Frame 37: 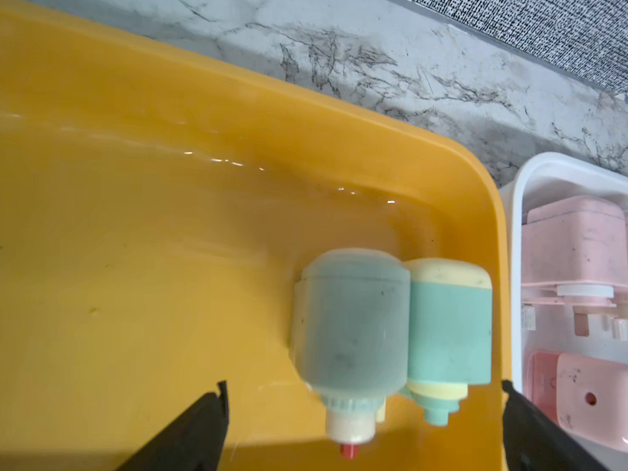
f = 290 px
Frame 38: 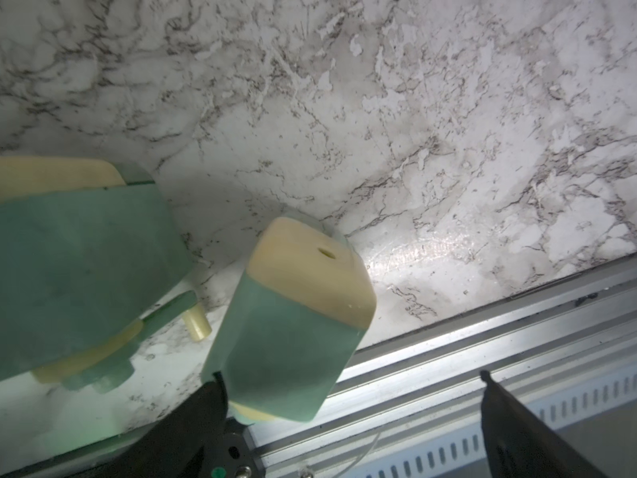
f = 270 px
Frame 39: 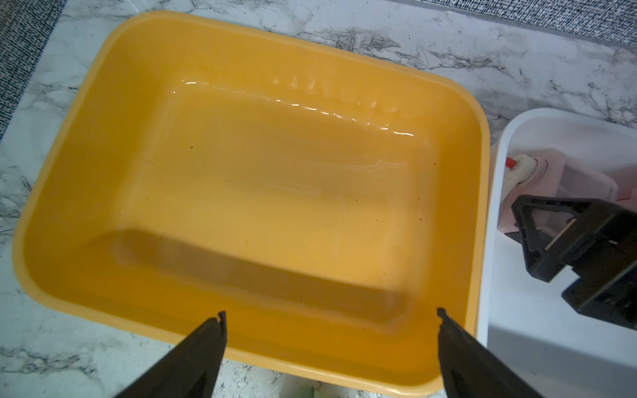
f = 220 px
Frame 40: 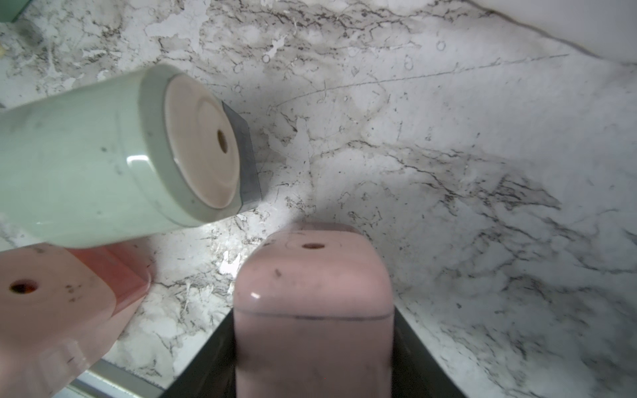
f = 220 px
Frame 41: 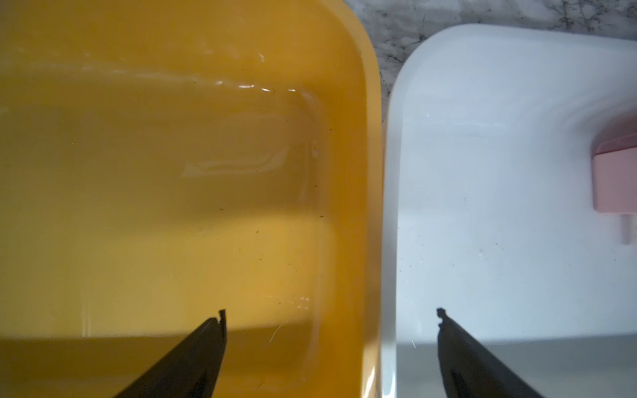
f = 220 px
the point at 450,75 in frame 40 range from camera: 6 inches
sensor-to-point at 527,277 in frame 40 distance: 6 inches
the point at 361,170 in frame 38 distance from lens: 6 inches
